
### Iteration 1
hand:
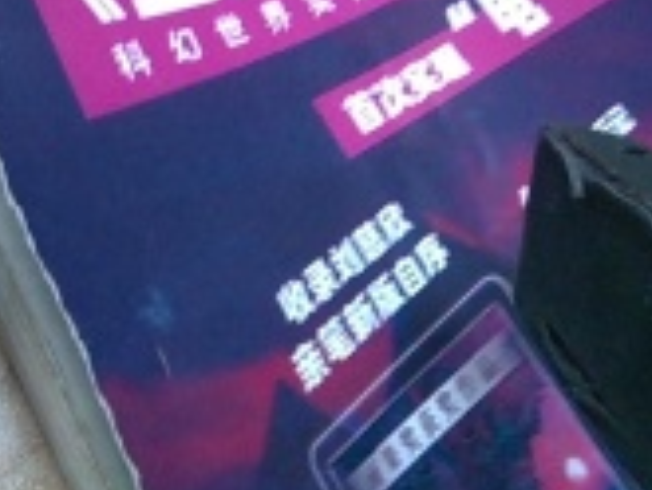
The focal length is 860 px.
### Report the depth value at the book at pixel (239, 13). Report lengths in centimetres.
11.6

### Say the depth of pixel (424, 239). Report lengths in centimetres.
11.5


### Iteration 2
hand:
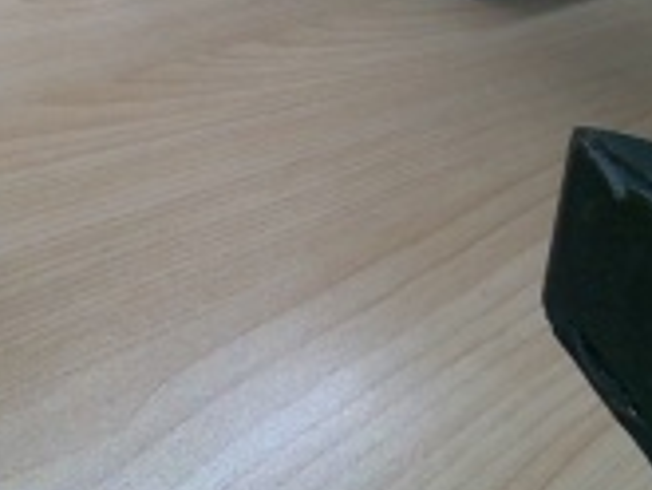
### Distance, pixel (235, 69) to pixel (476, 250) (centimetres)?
10.5

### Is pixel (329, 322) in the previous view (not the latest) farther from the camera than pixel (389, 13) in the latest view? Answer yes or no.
no

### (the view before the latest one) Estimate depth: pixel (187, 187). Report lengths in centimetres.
9.9

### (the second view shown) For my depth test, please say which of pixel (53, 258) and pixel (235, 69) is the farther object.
pixel (235, 69)

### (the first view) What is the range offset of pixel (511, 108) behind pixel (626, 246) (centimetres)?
4.5

